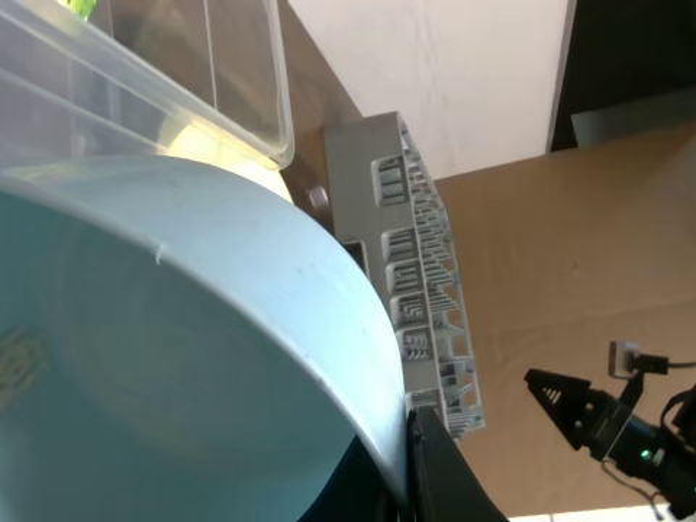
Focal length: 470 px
Q1. So how far away from us is the spot at (493,242) in this picture? (Unit: cm) Use a full sentence.
A1. The spot at (493,242) has a depth from the camera of 112 centimeters.

Q2. Check the photo: how much farther is the spot at (380,35) than the spot at (213,473)? (Unit: cm) Use a full sentence.
A2. From the camera, the spot at (380,35) is more distant than the spot at (213,473) by 53 centimeters.

Q3. Point to the flat brown cardboard-like board.
A3. (612,248)

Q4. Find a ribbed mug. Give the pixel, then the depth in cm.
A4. No ribbed mug in view, so I can't say.

